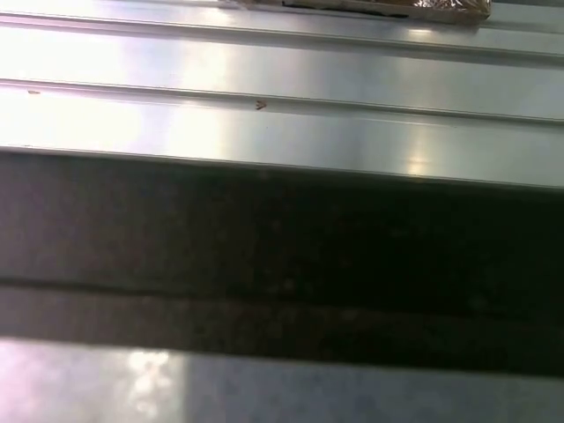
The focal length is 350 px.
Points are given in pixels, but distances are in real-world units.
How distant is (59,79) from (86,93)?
1.6 centimetres

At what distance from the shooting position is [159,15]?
0.672 ft

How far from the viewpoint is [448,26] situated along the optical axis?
0.674ft

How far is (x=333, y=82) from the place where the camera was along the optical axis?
204 millimetres

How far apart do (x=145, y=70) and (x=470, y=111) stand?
190mm

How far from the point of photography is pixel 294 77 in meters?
0.204

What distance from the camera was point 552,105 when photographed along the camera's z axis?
0.660 feet

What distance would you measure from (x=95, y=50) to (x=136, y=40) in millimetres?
24

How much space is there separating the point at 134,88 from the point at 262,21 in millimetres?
85

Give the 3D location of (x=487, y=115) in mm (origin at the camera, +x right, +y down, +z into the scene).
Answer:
(120, -58, 200)

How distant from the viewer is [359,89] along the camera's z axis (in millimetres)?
203

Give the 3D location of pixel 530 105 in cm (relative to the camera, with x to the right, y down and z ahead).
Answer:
(14.6, -6.4, 20.2)

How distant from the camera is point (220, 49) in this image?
205mm

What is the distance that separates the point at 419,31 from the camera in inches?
8.07
